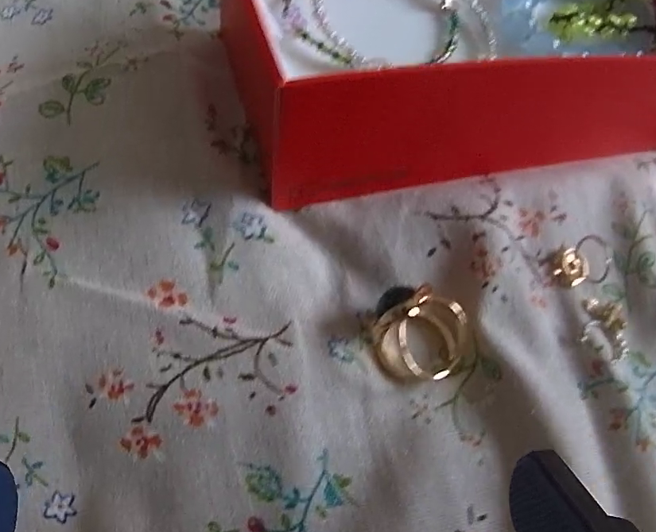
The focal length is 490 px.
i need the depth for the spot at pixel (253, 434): About 6.2 inches.
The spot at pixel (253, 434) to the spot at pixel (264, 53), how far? About 4.1 inches.
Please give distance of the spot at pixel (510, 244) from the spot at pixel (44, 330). About 6.0 inches.
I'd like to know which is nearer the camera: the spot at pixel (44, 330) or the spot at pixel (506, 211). The spot at pixel (44, 330).
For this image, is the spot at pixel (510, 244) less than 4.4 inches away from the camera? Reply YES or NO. NO.
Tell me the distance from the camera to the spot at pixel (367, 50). About 7.1 inches.
